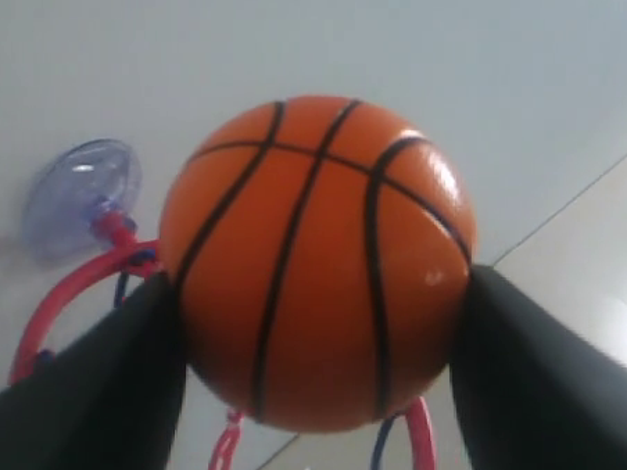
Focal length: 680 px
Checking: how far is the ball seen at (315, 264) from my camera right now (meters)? roughly 0.102 m
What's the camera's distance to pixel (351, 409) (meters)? roughly 0.114 m
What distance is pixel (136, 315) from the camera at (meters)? roughly 0.097 m
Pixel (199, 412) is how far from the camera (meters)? roughly 0.330 m
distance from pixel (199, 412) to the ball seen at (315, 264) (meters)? roughly 0.246 m
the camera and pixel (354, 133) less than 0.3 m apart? yep
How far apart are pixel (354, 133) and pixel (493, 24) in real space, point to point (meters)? roughly 0.326 m
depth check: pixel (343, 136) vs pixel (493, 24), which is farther pixel (493, 24)
